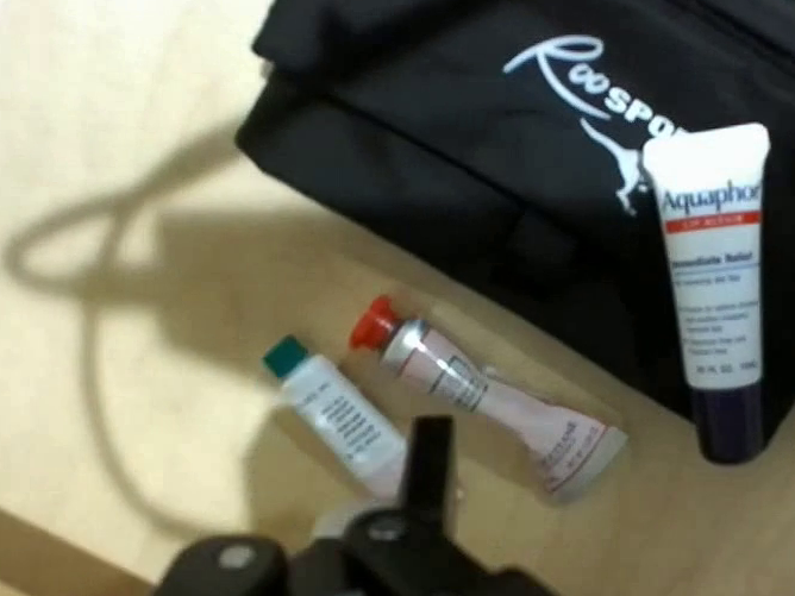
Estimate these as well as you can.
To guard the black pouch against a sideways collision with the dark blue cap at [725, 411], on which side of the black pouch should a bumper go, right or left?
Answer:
Right.
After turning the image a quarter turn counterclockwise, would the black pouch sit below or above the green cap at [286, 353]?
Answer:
Above.
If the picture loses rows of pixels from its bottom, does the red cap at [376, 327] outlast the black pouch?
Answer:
No.
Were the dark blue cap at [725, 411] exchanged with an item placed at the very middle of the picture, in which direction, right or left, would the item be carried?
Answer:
Right.
